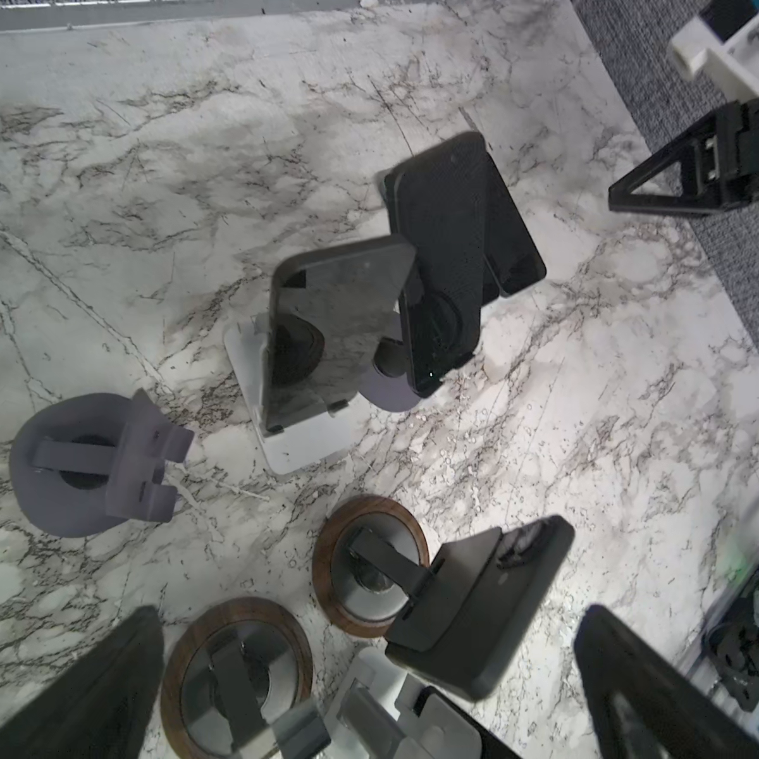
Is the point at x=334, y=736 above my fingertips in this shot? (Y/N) N
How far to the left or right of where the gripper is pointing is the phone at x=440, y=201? 0.04 meters right
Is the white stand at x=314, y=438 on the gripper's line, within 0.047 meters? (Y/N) N
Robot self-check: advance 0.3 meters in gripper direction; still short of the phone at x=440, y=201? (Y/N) N
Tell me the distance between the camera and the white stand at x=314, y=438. ~0.32 meters
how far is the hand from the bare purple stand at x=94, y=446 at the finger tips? ~0.23 meters
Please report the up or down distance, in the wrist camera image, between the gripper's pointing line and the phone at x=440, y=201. 0.07 meters up
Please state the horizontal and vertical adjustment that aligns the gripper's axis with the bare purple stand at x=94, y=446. 0.16 meters left, then 0.05 meters down
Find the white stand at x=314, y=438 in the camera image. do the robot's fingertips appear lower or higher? lower
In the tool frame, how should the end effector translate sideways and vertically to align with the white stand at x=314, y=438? 0.04 meters left, then 0.09 meters down
